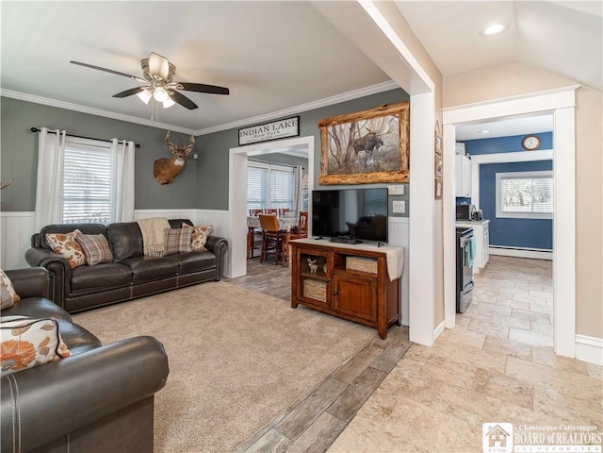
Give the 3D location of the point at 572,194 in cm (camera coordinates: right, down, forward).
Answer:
(216, -25, 235)

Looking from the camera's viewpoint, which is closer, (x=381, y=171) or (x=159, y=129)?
(x=381, y=171)

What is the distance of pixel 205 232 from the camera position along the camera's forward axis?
4668 mm

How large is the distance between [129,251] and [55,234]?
2.69ft

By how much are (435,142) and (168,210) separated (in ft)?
14.6

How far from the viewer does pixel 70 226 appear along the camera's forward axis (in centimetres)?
383

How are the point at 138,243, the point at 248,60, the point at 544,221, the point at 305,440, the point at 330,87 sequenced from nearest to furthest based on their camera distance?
the point at 305,440 → the point at 248,60 → the point at 330,87 → the point at 138,243 → the point at 544,221

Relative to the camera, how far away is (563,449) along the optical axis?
151 cm

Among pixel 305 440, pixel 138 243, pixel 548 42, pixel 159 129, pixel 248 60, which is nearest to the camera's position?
pixel 305 440

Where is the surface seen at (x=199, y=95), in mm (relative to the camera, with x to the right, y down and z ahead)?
(-1278, -1631, 3676)

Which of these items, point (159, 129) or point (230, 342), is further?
point (159, 129)

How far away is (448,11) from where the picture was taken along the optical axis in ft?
6.56

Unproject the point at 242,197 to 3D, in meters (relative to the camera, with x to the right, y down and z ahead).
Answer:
(-1.03, -0.50, 5.12)

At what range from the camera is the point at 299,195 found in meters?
8.20

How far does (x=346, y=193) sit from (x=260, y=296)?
5.91ft

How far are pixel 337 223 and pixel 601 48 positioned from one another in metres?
2.37

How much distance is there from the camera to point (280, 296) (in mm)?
3941

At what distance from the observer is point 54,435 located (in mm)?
905

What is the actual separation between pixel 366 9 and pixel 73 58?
113 inches

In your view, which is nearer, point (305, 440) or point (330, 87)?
point (305, 440)

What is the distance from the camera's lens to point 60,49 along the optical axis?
2.62 meters

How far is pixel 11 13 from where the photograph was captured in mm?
2143

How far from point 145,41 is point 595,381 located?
4.29m
